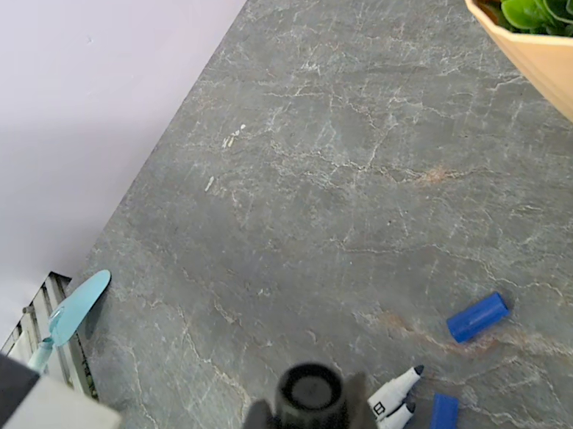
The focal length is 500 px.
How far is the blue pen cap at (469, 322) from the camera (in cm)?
28.2
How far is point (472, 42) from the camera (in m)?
0.39
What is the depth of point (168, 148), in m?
0.64
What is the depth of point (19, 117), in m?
0.61
